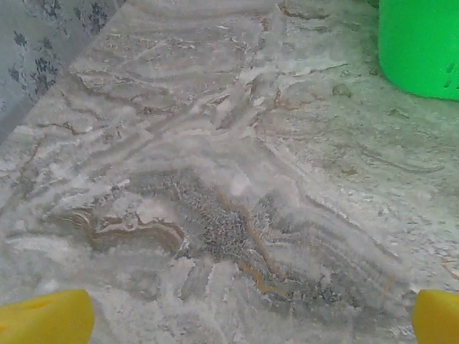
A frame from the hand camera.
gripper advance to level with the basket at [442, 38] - 13.8 cm
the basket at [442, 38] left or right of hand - Right
